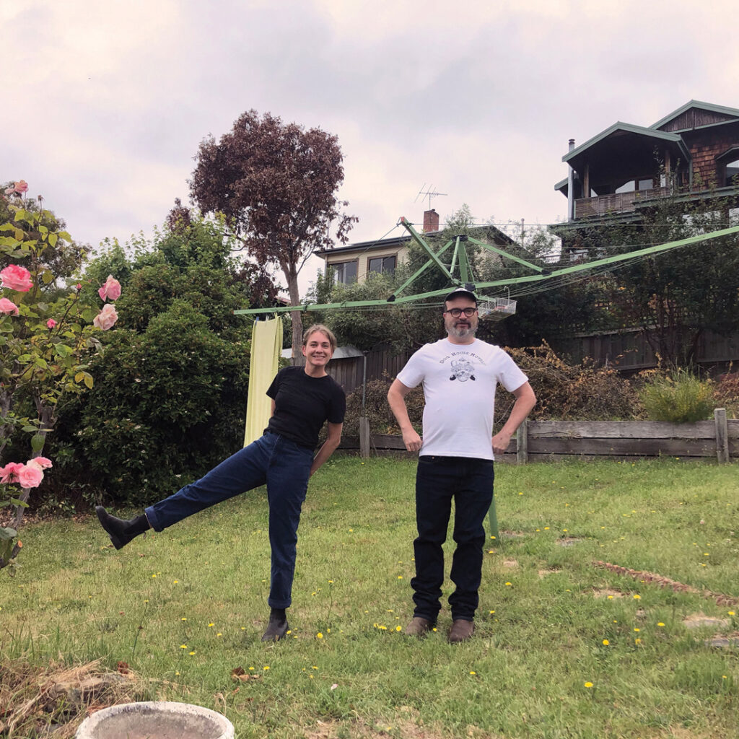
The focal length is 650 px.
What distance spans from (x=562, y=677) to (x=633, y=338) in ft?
47.8

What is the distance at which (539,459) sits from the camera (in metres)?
10.3

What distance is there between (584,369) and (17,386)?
39.7 feet

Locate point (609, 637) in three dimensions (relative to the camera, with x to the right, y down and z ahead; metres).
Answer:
(1.29, 1.44, 3.47)

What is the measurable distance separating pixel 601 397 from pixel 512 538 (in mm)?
6591

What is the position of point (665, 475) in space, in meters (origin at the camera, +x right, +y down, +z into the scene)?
(3.86, 1.38, 8.43)

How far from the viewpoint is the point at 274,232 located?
1719 cm

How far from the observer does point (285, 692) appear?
9.48 feet

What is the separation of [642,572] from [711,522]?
1.68m

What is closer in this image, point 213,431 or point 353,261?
point 213,431

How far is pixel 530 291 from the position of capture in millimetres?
16109

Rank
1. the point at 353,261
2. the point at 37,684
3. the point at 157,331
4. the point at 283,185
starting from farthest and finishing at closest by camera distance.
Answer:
1. the point at 353,261
2. the point at 283,185
3. the point at 157,331
4. the point at 37,684

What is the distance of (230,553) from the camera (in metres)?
6.21

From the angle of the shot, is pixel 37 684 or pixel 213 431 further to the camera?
pixel 213 431

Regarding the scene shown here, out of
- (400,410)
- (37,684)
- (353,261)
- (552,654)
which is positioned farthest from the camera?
(353,261)

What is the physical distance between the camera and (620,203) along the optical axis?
2219 centimetres

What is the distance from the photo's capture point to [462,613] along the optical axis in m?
3.59

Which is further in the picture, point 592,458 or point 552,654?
point 592,458

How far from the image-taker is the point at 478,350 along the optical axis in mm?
3789

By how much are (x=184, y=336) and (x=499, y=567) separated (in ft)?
18.8

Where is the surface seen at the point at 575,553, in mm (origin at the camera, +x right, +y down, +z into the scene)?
(1640, 1462, 5152)

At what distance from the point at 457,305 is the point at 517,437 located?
7.07m

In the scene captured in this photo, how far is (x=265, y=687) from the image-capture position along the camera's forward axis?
2955 mm
